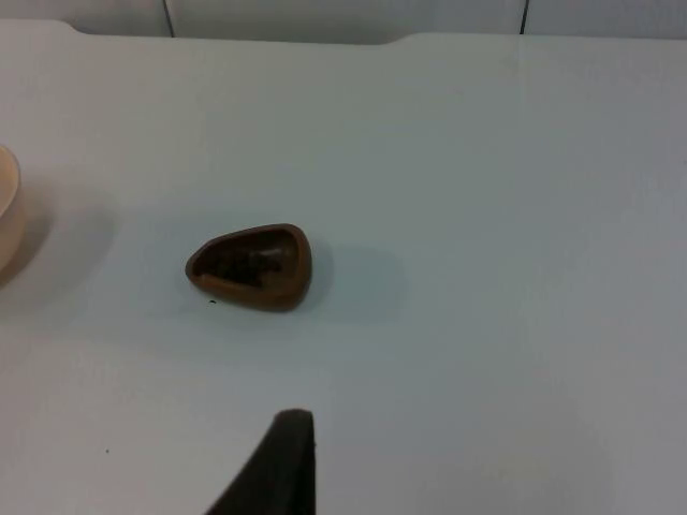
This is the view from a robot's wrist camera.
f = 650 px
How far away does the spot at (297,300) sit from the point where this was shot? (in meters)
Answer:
Looking through the camera, the spot at (297,300) is about 0.472 m away.
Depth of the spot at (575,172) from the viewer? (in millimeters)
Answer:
Looking through the camera, the spot at (575,172) is about 569 mm away.
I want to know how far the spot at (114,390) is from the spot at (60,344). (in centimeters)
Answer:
The actual distance between the spot at (114,390) and the spot at (60,344) is close to 6.1 cm.
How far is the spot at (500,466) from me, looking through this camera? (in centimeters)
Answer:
Measured from the camera, the spot at (500,466) is 39.8 cm away.
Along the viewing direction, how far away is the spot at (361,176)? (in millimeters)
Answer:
The spot at (361,176) has a depth from the camera of 578 mm.
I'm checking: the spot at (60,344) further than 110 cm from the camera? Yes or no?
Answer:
no
